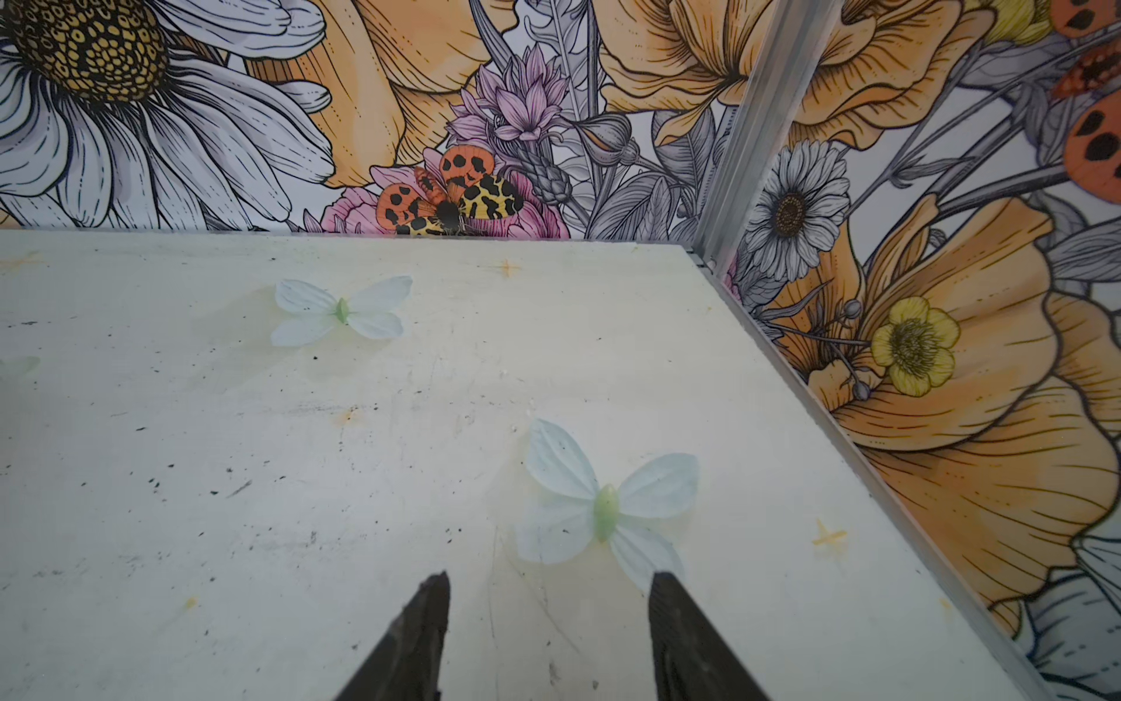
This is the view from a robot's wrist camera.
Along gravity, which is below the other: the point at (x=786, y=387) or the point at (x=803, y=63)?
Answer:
point at (x=786, y=387)
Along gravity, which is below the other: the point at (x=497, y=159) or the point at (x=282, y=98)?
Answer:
point at (x=497, y=159)
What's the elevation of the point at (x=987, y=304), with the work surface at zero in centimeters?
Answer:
8.2
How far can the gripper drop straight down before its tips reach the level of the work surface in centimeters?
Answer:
10.1
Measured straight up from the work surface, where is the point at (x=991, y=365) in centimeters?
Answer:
5.6
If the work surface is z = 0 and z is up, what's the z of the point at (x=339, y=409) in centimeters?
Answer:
0.0
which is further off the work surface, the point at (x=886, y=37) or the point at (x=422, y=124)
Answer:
point at (x=886, y=37)
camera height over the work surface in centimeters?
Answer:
20.2
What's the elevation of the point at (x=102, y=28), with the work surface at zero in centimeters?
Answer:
12.8
